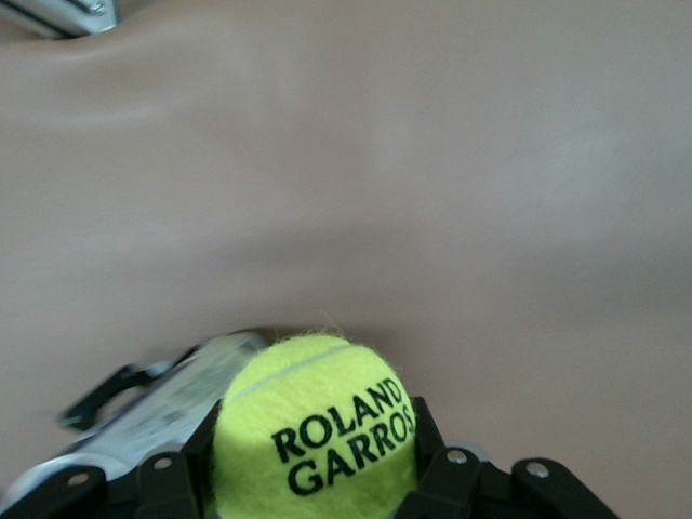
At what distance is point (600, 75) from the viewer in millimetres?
325

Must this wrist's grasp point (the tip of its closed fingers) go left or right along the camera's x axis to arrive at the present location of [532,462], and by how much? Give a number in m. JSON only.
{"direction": "right", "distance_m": 0.058}

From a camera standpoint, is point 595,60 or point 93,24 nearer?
point 595,60

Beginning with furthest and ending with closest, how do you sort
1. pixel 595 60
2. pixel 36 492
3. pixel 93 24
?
pixel 93 24, pixel 595 60, pixel 36 492

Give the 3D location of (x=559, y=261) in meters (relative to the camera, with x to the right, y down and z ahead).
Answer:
(0.176, 0.000, 0.346)

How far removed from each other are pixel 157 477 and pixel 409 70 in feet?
1.097

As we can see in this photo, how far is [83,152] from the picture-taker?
0.390 metres

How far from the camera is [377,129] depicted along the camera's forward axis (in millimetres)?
353

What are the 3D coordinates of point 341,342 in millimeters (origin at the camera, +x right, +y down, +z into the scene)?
(-2, 26, 137)

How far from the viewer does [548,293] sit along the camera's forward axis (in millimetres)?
350

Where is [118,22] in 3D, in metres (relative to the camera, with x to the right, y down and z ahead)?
(-0.206, -0.214, 0.371)

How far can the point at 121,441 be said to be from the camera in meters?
0.210

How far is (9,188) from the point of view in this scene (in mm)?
404

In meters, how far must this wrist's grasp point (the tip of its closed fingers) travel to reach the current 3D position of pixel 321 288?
0.216

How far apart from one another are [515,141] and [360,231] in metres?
0.147

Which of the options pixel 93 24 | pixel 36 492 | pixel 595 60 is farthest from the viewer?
pixel 93 24

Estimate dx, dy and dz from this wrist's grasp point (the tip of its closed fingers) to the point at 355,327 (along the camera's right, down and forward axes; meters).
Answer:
(0.017, -0.001, 0.213)

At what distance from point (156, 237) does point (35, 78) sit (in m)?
0.185

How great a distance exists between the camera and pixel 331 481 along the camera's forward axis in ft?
0.347

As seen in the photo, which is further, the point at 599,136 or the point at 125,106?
the point at 125,106

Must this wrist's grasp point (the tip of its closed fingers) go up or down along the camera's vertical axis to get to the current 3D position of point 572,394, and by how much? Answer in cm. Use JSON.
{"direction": "down", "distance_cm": 5.5}

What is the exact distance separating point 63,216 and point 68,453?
27.8 centimetres

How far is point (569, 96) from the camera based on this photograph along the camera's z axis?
0.330 meters

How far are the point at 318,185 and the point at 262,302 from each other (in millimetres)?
118

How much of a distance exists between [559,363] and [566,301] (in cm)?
5.5

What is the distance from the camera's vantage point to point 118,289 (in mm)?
403

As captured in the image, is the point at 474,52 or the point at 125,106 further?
the point at 125,106
